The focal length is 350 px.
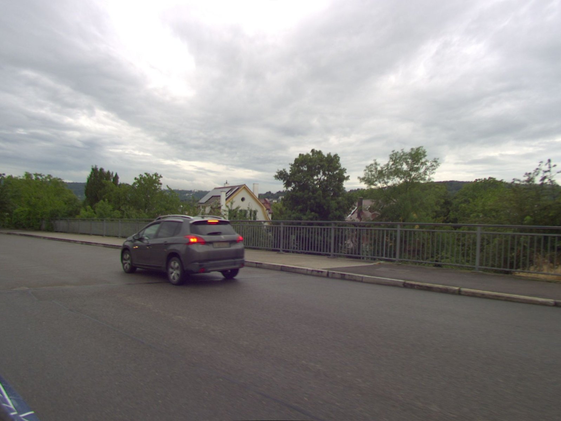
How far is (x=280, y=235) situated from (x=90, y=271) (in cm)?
634

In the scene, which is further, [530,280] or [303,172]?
[303,172]

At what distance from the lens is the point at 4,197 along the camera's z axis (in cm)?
3836

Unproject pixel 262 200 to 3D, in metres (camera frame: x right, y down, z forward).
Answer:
(-2.90, -1.64, 56.59)

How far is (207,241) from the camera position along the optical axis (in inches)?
272

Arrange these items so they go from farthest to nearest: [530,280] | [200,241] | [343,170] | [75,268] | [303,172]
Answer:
1. [343,170]
2. [303,172]
3. [75,268]
4. [530,280]
5. [200,241]

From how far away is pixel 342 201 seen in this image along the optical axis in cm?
3430

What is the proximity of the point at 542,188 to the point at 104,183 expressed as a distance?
33.3 m

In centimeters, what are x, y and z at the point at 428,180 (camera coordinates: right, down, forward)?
(1547, -305, 3659)

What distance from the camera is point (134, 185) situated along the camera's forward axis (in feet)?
113

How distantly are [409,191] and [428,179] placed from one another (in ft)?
8.49

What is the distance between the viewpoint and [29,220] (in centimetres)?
3390

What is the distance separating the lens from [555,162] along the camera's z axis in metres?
10.1

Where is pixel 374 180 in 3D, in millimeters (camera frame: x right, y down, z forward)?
(10523, -3310, 39406)

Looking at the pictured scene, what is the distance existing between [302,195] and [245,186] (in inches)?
666

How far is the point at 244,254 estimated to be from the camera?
7.22 metres

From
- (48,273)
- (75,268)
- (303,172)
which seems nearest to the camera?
(48,273)

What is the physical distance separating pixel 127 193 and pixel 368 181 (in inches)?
974

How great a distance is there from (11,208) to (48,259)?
117 ft

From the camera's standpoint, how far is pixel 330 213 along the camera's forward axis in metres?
32.0

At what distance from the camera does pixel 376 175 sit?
37687 millimetres

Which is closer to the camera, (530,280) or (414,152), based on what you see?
(530,280)

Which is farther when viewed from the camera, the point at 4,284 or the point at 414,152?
the point at 414,152
